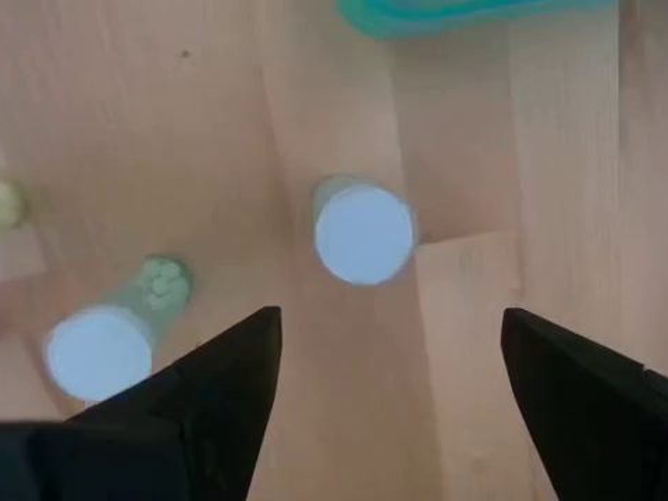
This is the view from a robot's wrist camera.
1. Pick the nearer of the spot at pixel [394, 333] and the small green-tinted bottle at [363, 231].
the small green-tinted bottle at [363, 231]
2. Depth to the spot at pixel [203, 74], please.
15.9 cm
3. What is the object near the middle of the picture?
A small container with a white cap
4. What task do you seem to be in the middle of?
Picking up a small capped container
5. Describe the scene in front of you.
I'm looking down at a light wooden surface with two small, greenish see-through containers with white caps, one near the middle and one at the lower left. Part of a teal object shows at the top edge, and a small yellowish-green item is cut off at the left edge. My two black gripper fingers reach in from the bottom corners, open and empty.
